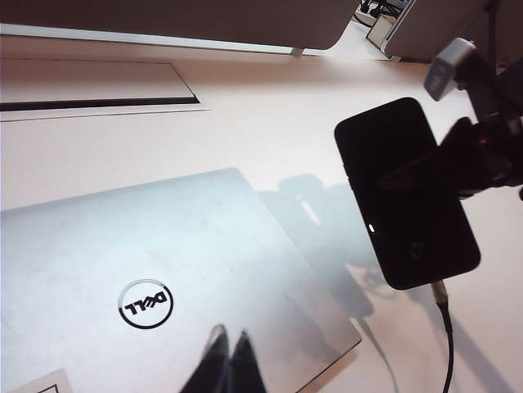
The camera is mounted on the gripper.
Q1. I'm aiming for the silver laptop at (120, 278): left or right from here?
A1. left

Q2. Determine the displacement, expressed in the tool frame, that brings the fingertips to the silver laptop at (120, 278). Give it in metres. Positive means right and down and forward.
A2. [-0.106, 0.115, 0.156]

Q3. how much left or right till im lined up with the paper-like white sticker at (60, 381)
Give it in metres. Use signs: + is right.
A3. -0.119

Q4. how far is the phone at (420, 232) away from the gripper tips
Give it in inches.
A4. 10.3

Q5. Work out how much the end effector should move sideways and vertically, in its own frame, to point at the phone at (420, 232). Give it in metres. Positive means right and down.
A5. [0.136, 0.100]

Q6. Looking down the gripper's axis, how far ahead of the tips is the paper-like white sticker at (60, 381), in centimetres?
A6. 7.9

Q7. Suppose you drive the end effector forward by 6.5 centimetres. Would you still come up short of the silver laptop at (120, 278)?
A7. Yes.

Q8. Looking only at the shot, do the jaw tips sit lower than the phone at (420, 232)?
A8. Yes.

